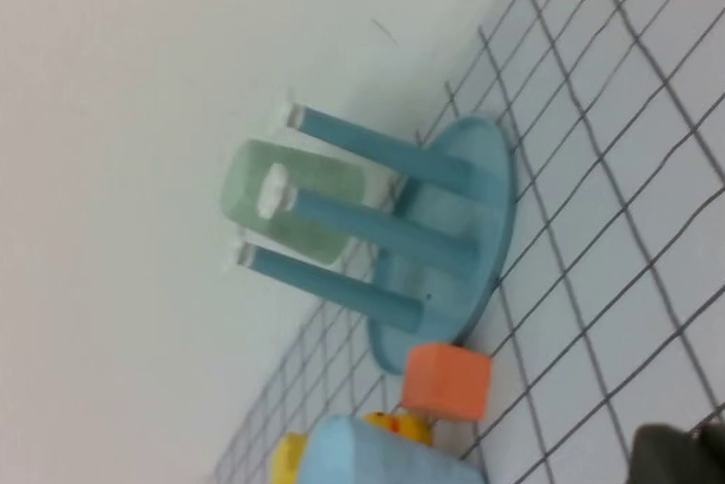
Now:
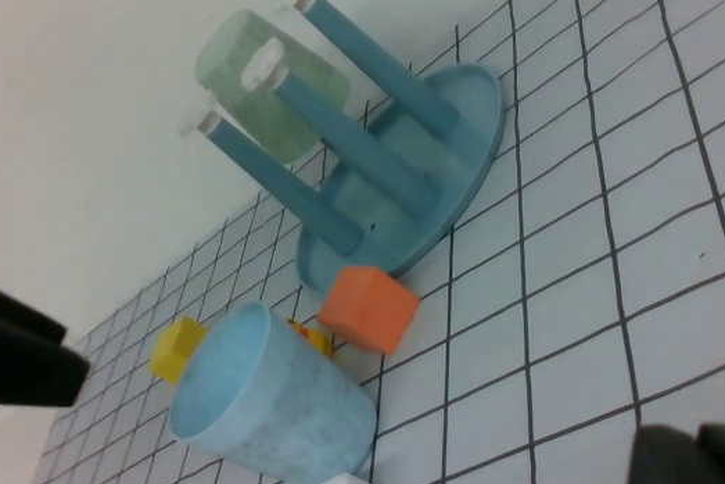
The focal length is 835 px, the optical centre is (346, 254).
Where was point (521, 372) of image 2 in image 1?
[604, 406]
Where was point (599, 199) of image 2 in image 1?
[621, 214]
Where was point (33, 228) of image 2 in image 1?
[133, 389]
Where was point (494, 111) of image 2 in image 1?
[502, 156]
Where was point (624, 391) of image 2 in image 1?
[702, 401]
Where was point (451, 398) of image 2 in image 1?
[548, 449]
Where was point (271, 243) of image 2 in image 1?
[345, 337]
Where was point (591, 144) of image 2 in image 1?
[598, 163]
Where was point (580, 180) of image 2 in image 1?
[598, 201]
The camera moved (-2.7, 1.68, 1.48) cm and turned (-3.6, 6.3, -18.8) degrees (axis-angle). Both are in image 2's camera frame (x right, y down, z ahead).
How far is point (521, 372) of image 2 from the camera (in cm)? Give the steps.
Match in image 1: (604, 406)
Lens distortion: small
With the camera's turn undone = (604, 406) rotated by (3.6, -6.3, 18.8) degrees = (454, 408)
Shift in x = 454 - 521 = -67 px
Pixels from centre = 454 - 346 = 108 px
Depth = (focal length × move right - pixels from centre × move ahead) / shift = (835 × (-2.7) - 108 × 1.48) / (-67) = (-2254.5 - 159.84) / (-67) = -2414.34 / (-67) = 36.0 cm
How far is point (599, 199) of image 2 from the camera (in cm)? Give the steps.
Match in image 1: (621, 214)
Lens distortion: small
With the camera's turn undone = (621, 214) rotated by (3.6, -6.3, 18.8) degrees = (531, 238)
Shift in x = 531 - 599 = -68 px
Pixels from centre = 531 - 346 = 185 px
Depth = (focal length × move right - pixels from centre × move ahead) / shift = (835 × (-2.7) - 185 × 1.48) / (-68) = (-2254.5 - 273.8) / (-68) = -2528.3 / (-68) = 37.2 cm
